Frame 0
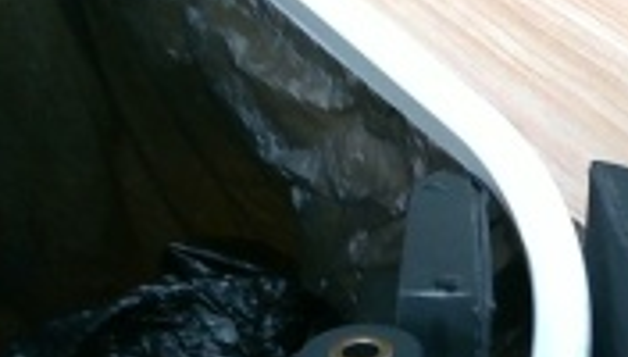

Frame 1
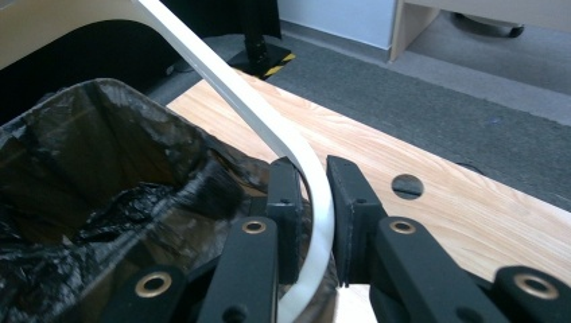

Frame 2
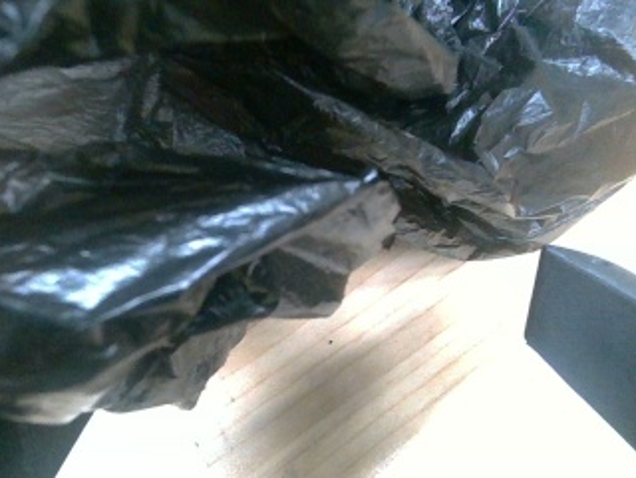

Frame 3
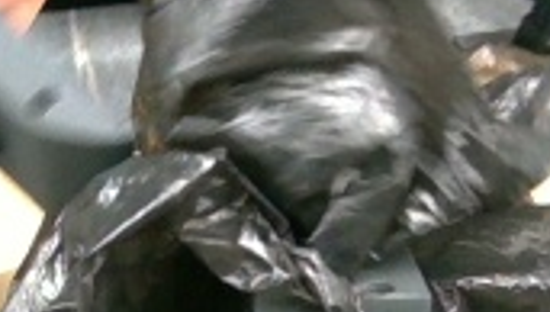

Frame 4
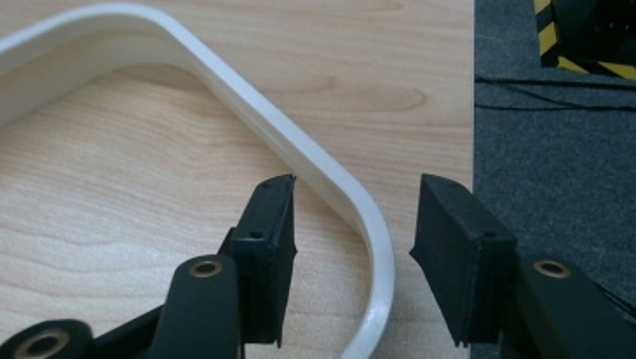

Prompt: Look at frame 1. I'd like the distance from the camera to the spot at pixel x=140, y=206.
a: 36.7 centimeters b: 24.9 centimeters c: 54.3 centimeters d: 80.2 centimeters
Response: b: 24.9 centimeters

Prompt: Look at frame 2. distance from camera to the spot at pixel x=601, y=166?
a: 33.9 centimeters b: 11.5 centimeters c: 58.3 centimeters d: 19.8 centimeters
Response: b: 11.5 centimeters

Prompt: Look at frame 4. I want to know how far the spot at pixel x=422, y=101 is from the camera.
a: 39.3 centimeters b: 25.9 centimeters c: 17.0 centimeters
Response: c: 17.0 centimeters

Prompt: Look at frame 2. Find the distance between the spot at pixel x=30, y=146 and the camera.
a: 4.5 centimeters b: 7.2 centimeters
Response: a: 4.5 centimeters

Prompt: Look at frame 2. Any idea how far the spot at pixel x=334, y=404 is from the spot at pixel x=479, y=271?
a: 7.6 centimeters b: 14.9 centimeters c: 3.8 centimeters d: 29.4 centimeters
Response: a: 7.6 centimeters

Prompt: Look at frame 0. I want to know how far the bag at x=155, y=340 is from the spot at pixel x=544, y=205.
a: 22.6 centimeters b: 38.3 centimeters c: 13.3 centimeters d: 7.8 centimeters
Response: c: 13.3 centimeters

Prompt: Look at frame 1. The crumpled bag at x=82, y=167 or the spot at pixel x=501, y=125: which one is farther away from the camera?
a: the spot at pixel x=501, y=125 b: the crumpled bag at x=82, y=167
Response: a: the spot at pixel x=501, y=125

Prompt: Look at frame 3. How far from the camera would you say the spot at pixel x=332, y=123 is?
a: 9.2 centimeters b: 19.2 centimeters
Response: a: 9.2 centimeters

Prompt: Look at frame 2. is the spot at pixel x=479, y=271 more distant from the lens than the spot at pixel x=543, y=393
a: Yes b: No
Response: a: Yes

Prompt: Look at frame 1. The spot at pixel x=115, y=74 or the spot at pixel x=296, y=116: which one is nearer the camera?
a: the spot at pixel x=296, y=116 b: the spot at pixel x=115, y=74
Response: a: the spot at pixel x=296, y=116

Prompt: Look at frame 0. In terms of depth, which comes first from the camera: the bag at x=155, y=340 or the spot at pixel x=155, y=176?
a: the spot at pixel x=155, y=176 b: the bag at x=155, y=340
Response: b: the bag at x=155, y=340

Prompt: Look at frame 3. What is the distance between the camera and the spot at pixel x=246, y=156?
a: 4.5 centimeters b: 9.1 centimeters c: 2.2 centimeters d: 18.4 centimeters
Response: b: 9.1 centimeters

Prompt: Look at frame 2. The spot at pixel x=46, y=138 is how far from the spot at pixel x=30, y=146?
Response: 0.2 centimeters

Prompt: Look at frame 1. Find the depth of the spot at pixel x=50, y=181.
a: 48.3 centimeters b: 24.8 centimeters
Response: b: 24.8 centimeters

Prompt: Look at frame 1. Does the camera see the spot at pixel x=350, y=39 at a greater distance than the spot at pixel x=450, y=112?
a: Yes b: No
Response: a: Yes

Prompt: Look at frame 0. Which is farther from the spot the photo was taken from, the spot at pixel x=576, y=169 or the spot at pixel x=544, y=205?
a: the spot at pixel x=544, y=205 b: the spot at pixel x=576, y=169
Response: b: the spot at pixel x=576, y=169

